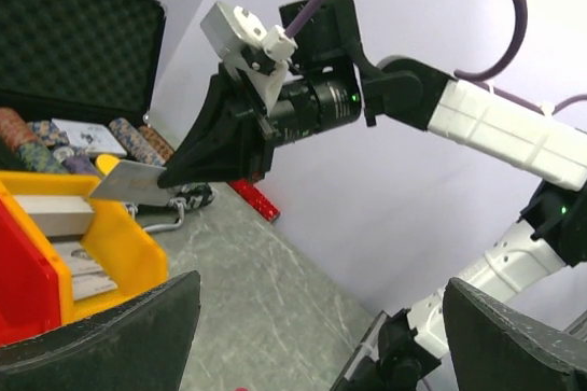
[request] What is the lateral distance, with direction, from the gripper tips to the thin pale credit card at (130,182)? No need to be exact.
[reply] left by 7in
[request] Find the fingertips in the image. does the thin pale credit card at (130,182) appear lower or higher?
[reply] higher
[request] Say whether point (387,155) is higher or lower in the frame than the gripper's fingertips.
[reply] higher
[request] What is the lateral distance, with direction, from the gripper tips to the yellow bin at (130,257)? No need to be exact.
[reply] left by 9in
